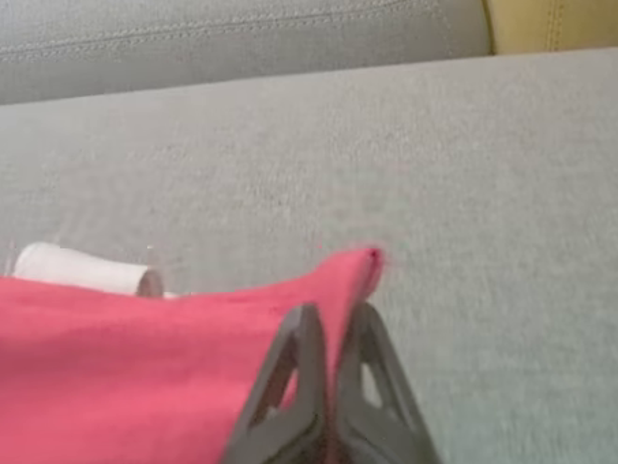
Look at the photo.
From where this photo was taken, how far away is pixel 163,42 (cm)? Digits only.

52.2

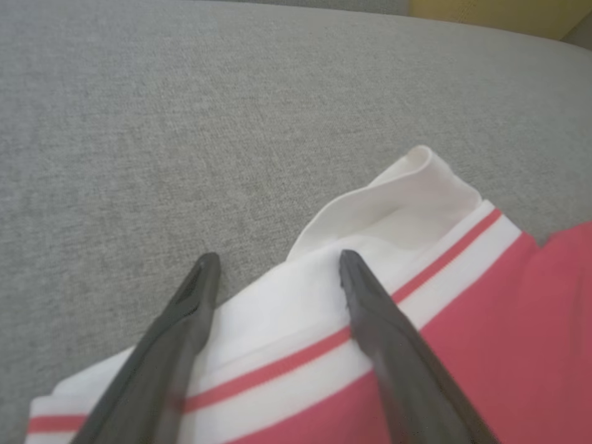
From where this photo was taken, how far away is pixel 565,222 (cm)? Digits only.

16.5

